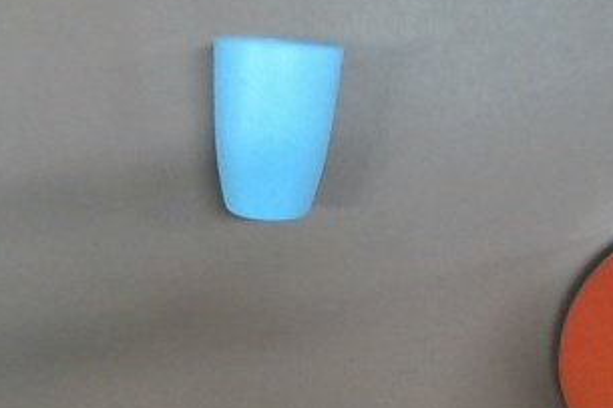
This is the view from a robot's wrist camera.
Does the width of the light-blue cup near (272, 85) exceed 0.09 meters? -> No
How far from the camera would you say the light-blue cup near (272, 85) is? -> Around 44 centimeters
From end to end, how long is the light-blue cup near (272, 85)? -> Around 11 centimeters
